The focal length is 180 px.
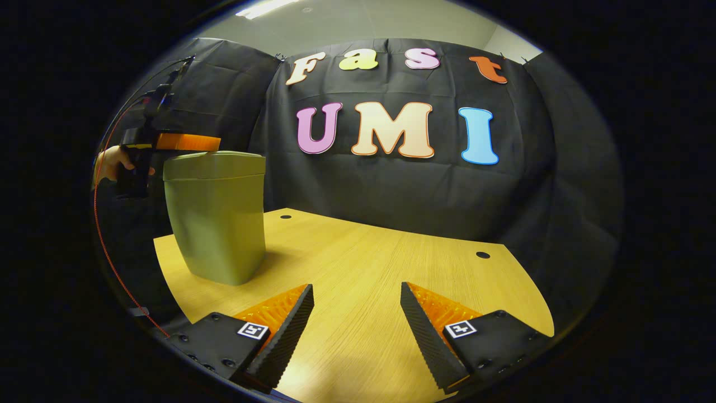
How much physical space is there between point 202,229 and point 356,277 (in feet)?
1.07

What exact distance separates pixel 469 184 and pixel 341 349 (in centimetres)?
69.7

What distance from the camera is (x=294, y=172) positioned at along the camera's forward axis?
922mm

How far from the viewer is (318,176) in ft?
2.82

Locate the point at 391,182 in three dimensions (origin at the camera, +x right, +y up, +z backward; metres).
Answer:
(0.152, 0.174, -0.715)

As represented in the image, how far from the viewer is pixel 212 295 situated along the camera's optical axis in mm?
237

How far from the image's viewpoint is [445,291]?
0.31 m

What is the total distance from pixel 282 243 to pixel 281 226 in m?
0.17

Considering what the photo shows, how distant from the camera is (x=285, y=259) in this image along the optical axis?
1.396 feet

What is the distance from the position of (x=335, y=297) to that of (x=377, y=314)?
3.35 inches

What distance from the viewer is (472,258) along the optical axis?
0.45 meters

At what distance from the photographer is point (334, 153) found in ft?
2.60

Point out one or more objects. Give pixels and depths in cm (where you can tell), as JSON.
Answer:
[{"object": "green bin", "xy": [215, 224], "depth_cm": 24.4}, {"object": "wood-grain table", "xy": [364, 263], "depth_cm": 43.8}, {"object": "ceiling light strip", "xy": [262, 8]}, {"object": "black cloth wall", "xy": [392, 196], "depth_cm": 72.9}]

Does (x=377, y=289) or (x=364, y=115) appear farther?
(x=364, y=115)

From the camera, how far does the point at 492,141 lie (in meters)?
0.49

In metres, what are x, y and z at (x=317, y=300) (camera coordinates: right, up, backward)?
(-0.064, -0.160, -0.290)

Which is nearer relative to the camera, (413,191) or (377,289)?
(377,289)

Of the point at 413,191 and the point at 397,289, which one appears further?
the point at 413,191
